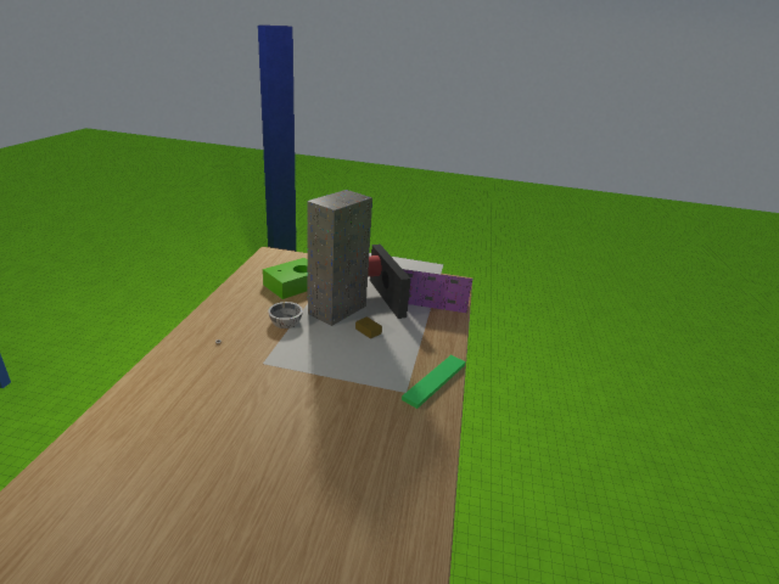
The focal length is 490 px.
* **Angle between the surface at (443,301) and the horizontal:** 90°
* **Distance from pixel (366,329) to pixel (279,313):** 19.2 centimetres
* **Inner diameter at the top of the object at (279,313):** 6.1 centimetres
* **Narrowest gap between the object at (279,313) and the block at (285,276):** 6.0 centimetres
